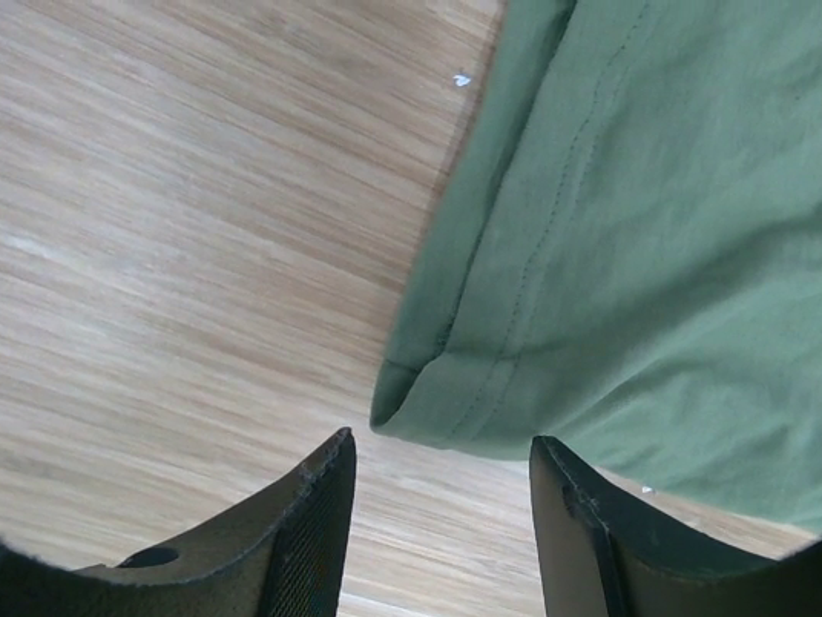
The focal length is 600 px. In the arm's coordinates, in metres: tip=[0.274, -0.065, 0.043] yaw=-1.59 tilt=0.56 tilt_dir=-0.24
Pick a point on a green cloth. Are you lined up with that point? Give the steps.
Green cloth: pixel (681, 275)
Going straight down, the gripper lands at: (433, 400)
Error right in the image ≈ 0.073 m
Error up in the image ≈ 0.035 m
Image right, in the arm's axes = (cos(yaw), sin(yaw)) = (cos(-1.59), sin(-1.59)) = (-0.019, -1.000)
Image up, in the arm's axes = (-sin(yaw), cos(yaw)) = (1.000, -0.019)
Move = error right · image right + error up · image up = 0.073 · (-0.019, -1.000) + 0.035 · (1.000, -0.019) = (0.034, -0.074) m
Target = tip + move = (0.274, -0.065) + (0.034, -0.074) = (0.308, -0.139) m
Distance to move = √(0.034² + (-0.074)²) = 0.081 m
Lined up (within 0.02 m)? 0.081 ≥ 0.02, so no
